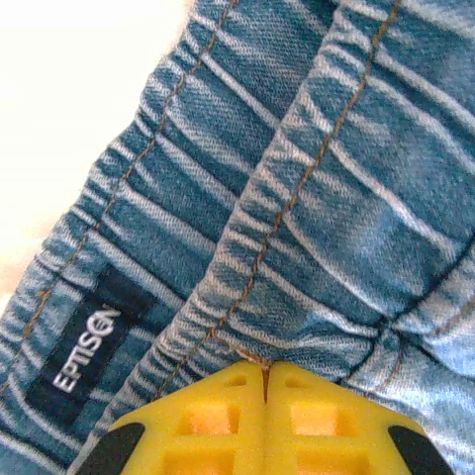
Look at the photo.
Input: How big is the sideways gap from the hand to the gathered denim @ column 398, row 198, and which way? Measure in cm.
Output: Right 3 cm
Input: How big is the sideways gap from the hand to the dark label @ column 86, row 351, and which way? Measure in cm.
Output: Left 5 cm
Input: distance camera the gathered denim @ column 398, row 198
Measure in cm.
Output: Roughly 8 cm
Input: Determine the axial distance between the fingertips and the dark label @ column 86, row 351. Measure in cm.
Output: Roughly 1 cm
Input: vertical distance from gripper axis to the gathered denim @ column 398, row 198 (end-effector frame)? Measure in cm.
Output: Up 4 cm
